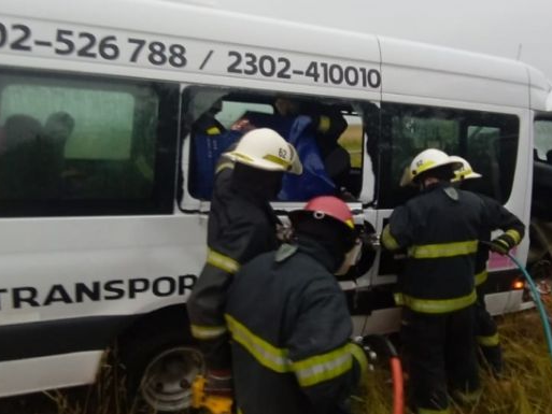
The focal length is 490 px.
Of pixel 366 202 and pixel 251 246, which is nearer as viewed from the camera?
pixel 251 246

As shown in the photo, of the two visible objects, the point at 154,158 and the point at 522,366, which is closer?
the point at 154,158

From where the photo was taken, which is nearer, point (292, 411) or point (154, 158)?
point (292, 411)

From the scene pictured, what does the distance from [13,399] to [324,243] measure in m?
2.44

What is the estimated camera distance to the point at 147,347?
264 centimetres

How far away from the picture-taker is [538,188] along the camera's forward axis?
450cm

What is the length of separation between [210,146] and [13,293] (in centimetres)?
114

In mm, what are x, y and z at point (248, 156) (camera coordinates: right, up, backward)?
(-118, 217, -2111)

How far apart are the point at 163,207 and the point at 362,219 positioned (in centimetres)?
115

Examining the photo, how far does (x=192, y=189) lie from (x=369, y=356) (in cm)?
123

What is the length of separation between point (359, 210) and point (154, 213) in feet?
3.87

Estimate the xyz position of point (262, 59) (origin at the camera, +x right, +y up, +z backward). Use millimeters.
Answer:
(-72, 774, -2586)

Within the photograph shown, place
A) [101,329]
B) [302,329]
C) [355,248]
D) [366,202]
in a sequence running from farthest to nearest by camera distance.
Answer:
1. [366,202]
2. [101,329]
3. [355,248]
4. [302,329]

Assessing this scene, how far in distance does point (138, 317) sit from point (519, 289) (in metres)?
2.77

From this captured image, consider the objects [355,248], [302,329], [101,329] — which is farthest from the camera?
[101,329]

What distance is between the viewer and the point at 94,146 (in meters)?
2.38

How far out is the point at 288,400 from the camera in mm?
1627

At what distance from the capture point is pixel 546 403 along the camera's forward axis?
286cm

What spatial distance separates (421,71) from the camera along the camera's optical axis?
302 cm

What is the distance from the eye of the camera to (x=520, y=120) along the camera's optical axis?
3450 millimetres

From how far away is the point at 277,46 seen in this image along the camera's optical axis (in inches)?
103

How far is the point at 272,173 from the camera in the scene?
2.15 m

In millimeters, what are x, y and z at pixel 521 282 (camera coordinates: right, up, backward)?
(1862, -572, -3618)
